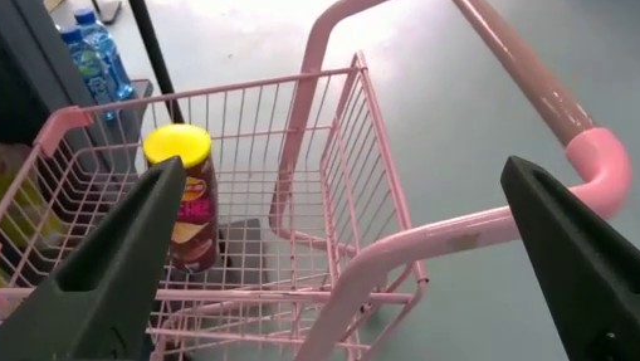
* **the spot at (287, 43) depth (metres):** 2.18
* **viewer distance to the spot at (82, 156) (metres):** 0.63
* **the spot at (606, 76) depth (metres):** 1.92
* **dist the spot at (108, 269) to the spot at (287, 43) (metres):** 2.23
* **direct distance the spot at (606, 76)–the spot at (374, 37) (metres):** 1.10
* **lens-to-spot at (113, 259) distance (metres):** 0.09
* **lens-to-spot at (225, 32) distance (metres):** 2.27
* **viewer distance to the spot at (108, 269) (metres):** 0.08
